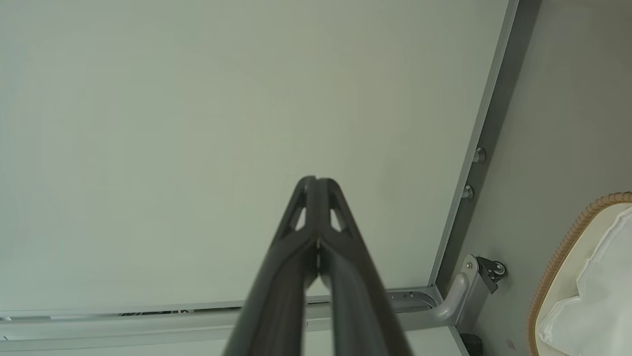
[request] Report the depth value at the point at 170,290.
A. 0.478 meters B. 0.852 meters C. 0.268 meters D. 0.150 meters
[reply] B
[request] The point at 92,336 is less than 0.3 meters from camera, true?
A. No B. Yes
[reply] A
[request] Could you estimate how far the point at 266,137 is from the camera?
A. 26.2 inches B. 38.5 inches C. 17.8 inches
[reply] A
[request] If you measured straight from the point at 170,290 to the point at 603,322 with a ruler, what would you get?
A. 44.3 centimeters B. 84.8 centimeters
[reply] B
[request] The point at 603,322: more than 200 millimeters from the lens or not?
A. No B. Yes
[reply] B
